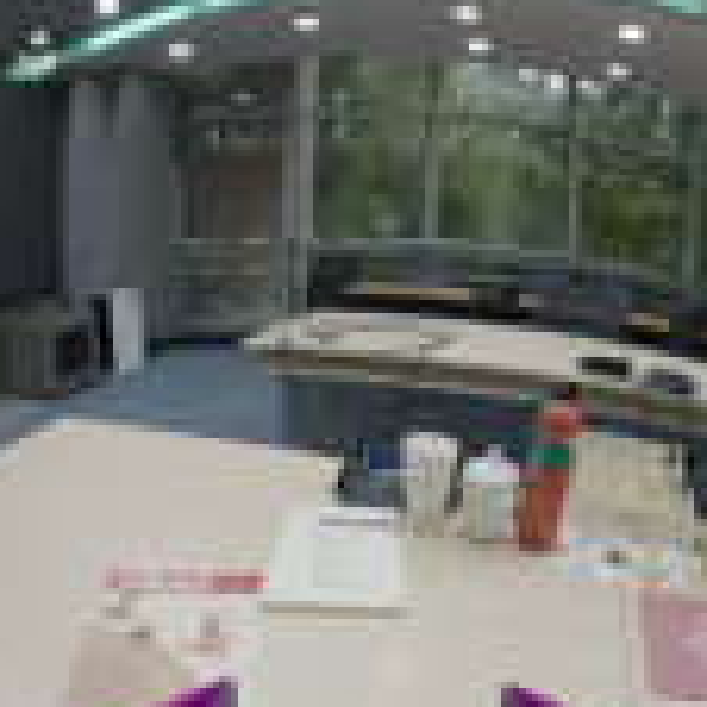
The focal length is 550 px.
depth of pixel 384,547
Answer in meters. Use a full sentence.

The z-distance from the camera to pixel 384,547 is 0.75 m.

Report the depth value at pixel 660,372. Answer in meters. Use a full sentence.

The photo places pixel 660,372 at a depth of 1.84 m.

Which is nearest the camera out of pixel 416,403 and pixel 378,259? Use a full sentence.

Looking at pixel 416,403 and pixel 378,259, what sits nearer the lens is pixel 416,403.

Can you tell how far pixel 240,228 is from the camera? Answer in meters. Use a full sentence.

The range from the camera to pixel 240,228 is 5.59 m.

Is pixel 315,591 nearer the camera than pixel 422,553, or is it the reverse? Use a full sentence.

Comparing pixel 315,591 with pixel 422,553, the nearer to the camera is pixel 315,591.

